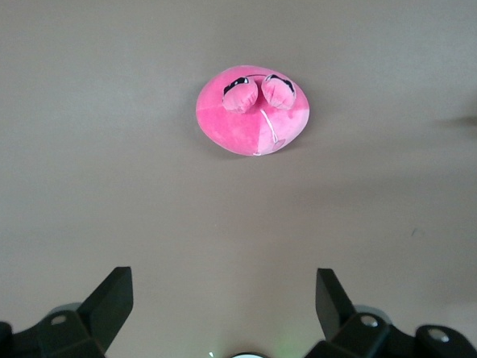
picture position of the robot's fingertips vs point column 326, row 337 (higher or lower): Higher
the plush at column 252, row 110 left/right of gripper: Right
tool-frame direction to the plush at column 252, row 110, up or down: Up
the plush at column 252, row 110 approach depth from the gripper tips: 32.2 cm
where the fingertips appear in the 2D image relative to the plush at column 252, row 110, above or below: Below
